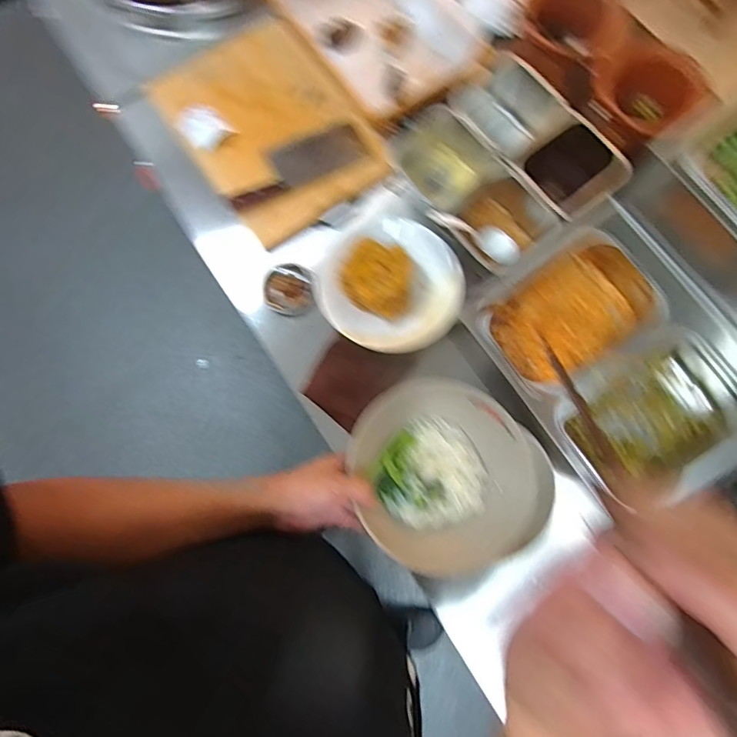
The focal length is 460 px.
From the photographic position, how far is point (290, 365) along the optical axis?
0.81m

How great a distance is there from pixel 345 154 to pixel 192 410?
1.09 meters

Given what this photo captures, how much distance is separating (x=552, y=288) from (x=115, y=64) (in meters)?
1.11

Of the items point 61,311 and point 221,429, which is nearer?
point 221,429

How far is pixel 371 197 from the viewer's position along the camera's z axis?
2.880 ft

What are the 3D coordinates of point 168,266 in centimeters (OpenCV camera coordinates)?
(-82.2, -41.9, 191.2)

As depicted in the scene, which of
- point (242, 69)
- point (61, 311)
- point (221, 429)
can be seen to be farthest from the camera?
point (61, 311)

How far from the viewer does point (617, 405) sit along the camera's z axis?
747 mm

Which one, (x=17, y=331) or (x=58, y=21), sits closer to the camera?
(x=58, y=21)

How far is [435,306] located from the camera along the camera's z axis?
77.4cm

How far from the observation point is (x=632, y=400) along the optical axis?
74.1 centimetres

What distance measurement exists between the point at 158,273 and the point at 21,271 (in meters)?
0.53

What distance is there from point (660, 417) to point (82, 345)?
188.4cm

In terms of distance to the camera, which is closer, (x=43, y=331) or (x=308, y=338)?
(x=308, y=338)

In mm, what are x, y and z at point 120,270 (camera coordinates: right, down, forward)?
(-1021, -404, 1912)

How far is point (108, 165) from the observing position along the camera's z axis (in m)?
2.00

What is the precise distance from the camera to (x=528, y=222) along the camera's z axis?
798 millimetres

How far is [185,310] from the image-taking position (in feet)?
6.00

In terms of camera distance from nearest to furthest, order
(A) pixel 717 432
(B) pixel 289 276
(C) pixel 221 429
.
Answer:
(A) pixel 717 432 → (B) pixel 289 276 → (C) pixel 221 429

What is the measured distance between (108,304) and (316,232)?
136.2 cm

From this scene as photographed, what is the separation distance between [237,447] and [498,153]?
50.75 inches

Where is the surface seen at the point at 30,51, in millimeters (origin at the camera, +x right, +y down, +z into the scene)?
(-1348, -1262, 1852)

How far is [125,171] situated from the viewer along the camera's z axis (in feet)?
6.55
